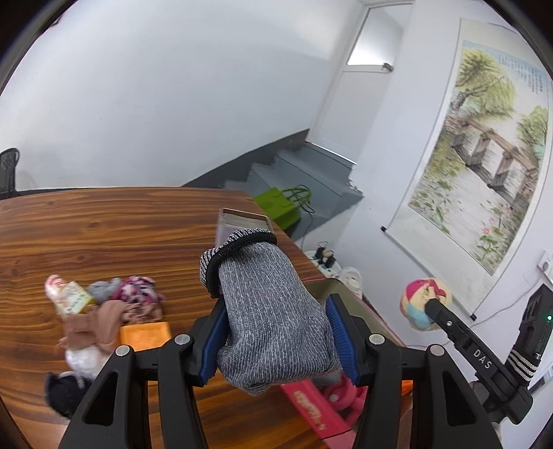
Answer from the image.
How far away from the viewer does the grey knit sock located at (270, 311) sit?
roughly 9 cm
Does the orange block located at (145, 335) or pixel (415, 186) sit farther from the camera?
pixel (415, 186)
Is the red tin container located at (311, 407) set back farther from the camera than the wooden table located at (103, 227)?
no
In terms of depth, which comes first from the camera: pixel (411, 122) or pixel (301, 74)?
pixel (411, 122)
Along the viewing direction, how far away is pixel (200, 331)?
roughly 8 cm
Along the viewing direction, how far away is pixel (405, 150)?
roughly 104 cm
